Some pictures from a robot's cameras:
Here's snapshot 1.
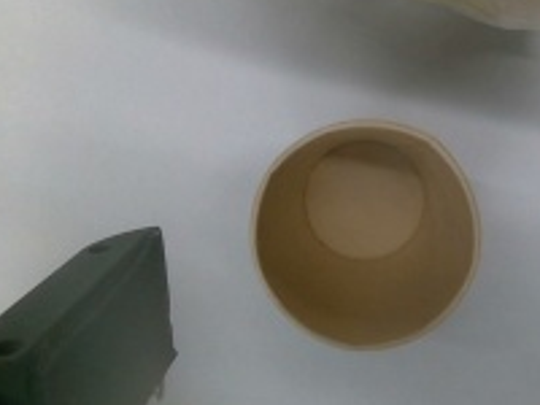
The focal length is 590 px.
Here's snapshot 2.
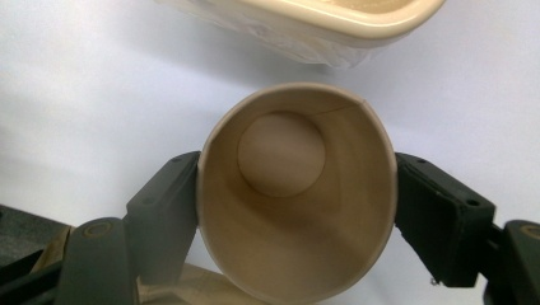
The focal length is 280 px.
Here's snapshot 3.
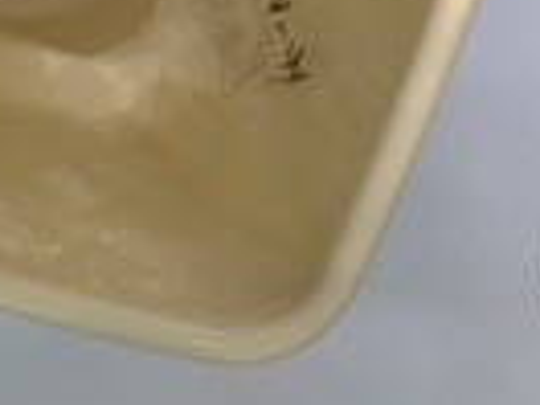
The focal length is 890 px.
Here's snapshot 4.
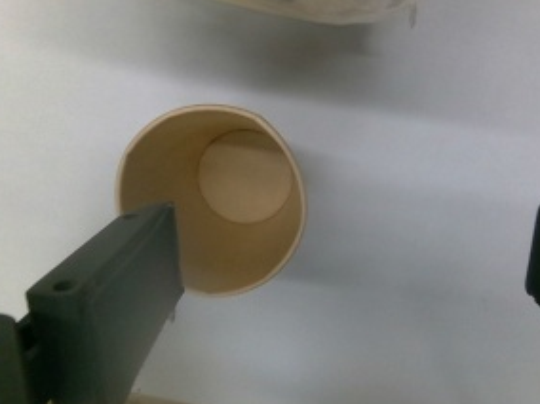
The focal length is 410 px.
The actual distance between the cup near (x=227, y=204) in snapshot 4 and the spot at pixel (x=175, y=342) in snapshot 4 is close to 9.4 cm.
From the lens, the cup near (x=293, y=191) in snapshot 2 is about 16.8 cm away.
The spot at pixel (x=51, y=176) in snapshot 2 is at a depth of 27.7 cm.
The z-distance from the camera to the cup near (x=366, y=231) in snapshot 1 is 25.8 cm.
